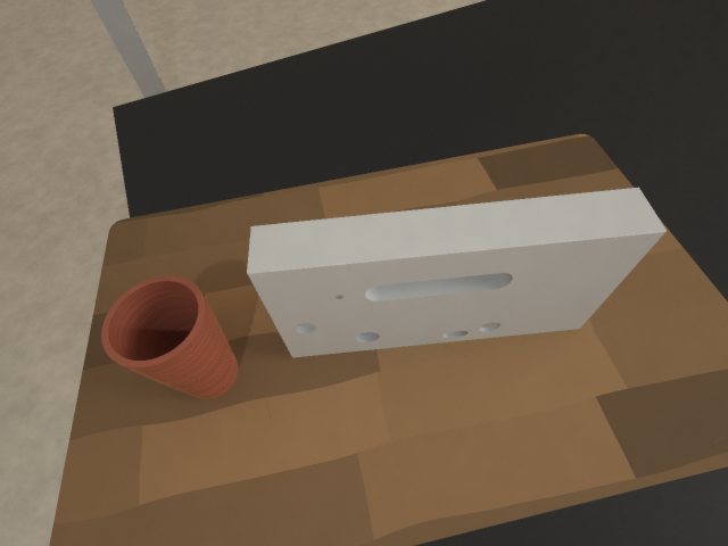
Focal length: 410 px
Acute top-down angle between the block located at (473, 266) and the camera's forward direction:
90 degrees
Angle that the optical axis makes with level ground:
56 degrees
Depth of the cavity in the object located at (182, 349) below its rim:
0.08 meters
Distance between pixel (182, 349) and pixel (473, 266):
0.16 meters
